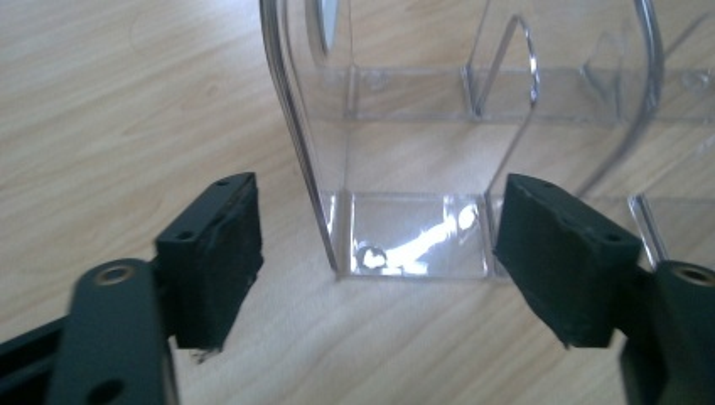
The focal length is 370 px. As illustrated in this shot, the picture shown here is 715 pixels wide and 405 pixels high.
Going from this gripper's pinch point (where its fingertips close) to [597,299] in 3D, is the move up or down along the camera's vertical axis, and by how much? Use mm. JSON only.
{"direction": "down", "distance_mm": 17}

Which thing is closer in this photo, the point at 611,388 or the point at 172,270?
the point at 172,270

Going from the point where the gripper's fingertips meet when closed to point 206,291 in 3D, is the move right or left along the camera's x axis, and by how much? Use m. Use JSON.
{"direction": "left", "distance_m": 0.040}

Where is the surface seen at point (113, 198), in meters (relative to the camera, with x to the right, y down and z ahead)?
(-0.140, -0.002, 0.209)

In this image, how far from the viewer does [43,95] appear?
0.814 feet

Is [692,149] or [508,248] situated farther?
[692,149]

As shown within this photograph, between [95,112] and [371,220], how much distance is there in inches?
7.80

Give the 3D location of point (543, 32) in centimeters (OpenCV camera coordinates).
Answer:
(13.3, -12.1, 26.0)

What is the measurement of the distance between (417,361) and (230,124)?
0.576 feet

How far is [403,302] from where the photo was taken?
6.97 inches

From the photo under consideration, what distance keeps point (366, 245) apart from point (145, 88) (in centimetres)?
18.8

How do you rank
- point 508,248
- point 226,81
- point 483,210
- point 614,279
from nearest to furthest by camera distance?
point 614,279 → point 508,248 → point 483,210 → point 226,81

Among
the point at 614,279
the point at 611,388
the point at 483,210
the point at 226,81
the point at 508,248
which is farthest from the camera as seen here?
the point at 226,81

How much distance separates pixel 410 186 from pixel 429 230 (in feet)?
0.092

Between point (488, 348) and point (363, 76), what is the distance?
180 mm

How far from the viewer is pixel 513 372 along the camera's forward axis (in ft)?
0.531

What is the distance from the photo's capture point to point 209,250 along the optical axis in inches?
2.87

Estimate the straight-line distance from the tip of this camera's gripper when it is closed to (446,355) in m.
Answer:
0.092

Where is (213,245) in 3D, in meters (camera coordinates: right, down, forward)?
(-0.029, 0.009, 0.074)

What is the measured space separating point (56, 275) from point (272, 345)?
12.2 centimetres

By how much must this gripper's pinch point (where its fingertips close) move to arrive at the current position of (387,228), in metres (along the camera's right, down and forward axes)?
(0.006, 0.012, 0.084)

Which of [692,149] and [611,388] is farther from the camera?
[692,149]

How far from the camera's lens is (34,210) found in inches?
8.15

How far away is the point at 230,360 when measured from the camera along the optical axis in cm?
16.8

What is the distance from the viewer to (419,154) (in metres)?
0.216

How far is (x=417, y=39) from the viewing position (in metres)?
0.261

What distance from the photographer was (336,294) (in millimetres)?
180
